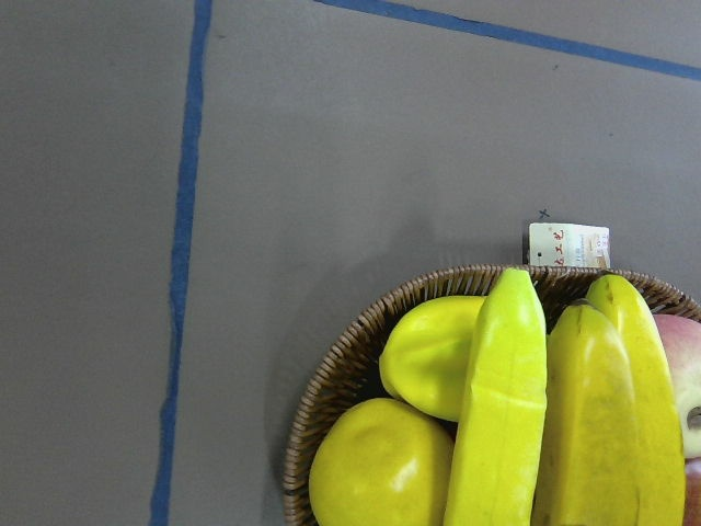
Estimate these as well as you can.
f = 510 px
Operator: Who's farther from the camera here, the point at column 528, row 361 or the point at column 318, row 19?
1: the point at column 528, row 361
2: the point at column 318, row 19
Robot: 2
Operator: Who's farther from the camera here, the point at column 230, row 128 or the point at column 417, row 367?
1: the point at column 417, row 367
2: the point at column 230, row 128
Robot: 2
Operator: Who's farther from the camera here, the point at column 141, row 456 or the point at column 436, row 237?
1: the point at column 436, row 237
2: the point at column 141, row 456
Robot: 1
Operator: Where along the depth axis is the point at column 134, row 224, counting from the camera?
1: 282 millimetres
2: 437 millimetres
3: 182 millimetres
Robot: 1
